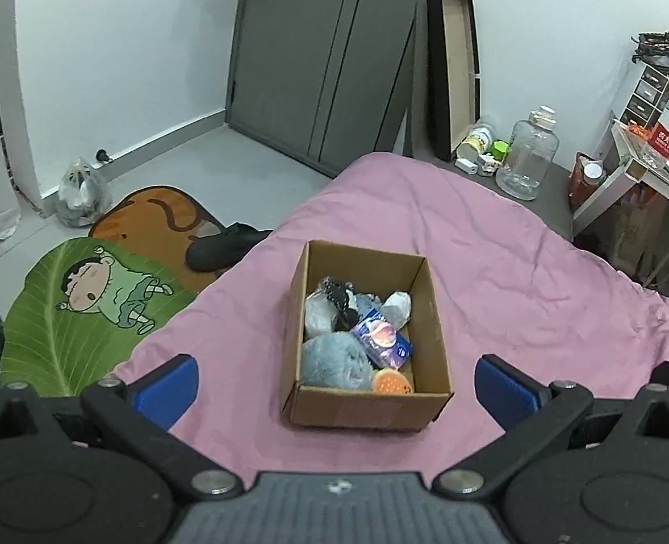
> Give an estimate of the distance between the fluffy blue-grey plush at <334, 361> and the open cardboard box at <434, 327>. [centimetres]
Roughly 12.9 cm.
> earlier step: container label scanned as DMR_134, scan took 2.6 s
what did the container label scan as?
The container label scanned as DMR_134.
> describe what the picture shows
A two-jawed gripper faces a pink-covered bed with an open cardboard box of small items on it, with a floor mat, grey doors and a clear bottle behind.
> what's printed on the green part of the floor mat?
a cartoon child on a leaf
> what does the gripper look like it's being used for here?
It seems to be picking items out of or putting them into the box on the bed.
